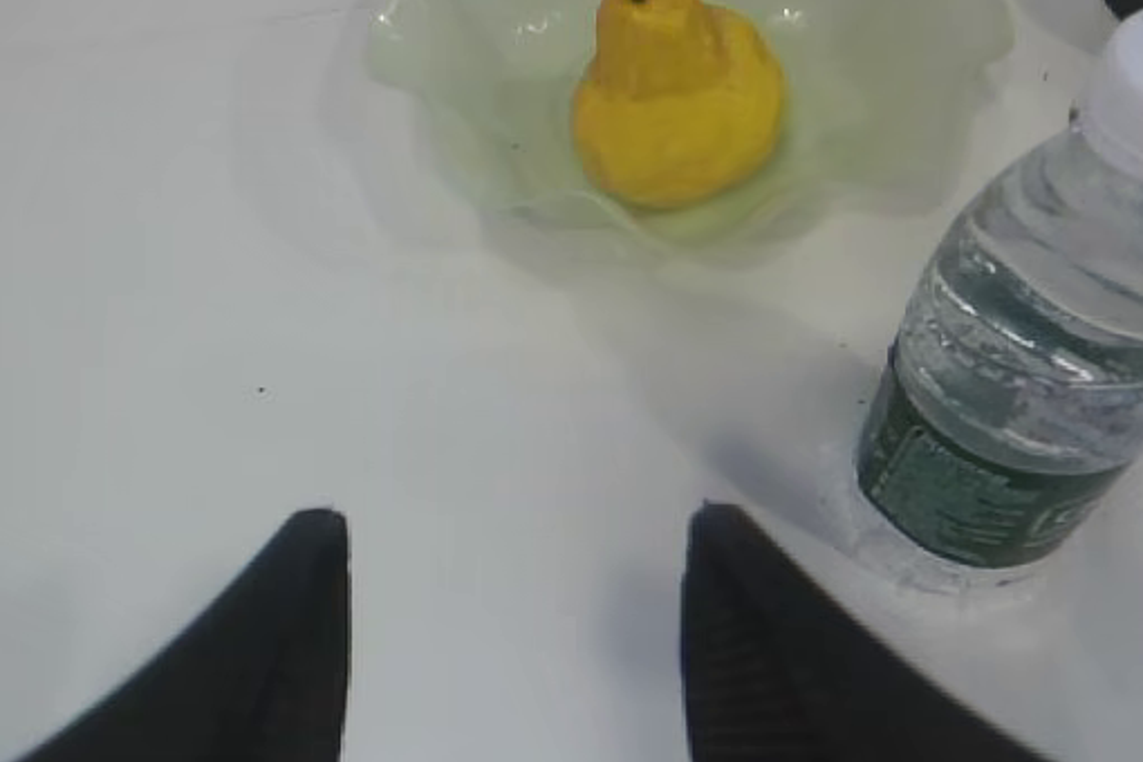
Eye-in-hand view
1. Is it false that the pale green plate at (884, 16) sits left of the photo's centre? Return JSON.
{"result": "yes"}
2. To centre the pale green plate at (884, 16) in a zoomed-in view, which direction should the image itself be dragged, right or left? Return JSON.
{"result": "left"}
